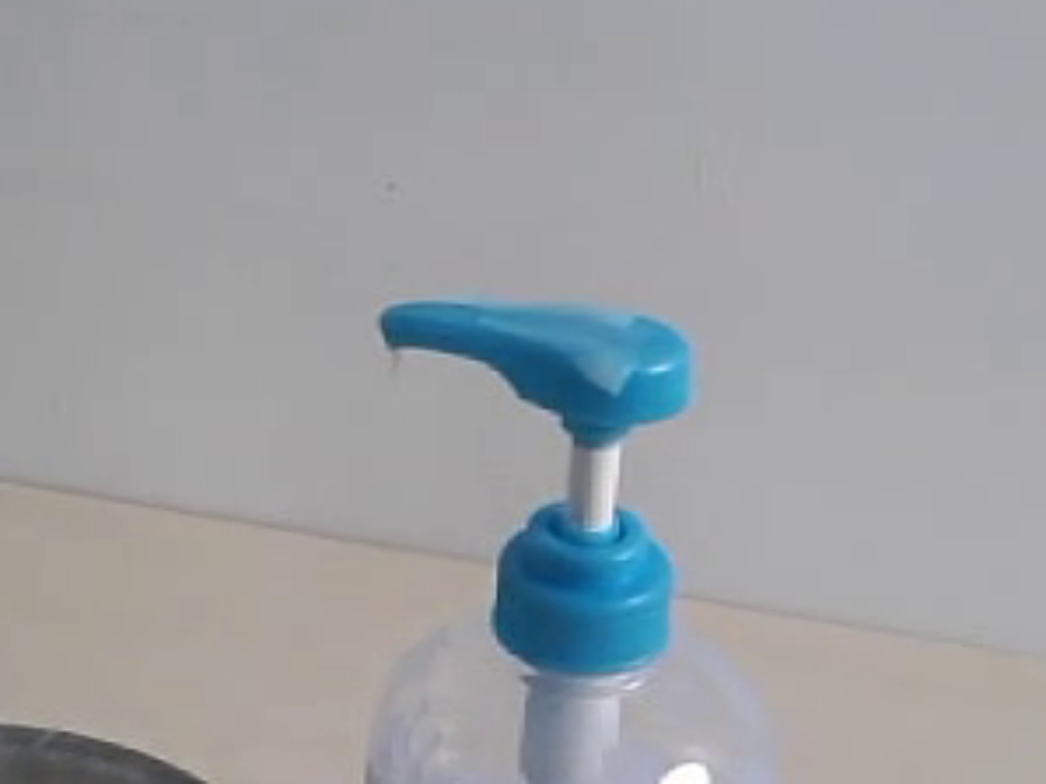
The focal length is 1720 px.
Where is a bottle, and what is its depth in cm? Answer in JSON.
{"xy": [571, 761], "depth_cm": 34.3}
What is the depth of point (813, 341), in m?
0.637
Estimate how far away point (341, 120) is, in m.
0.651
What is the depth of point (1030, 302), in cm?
60.4
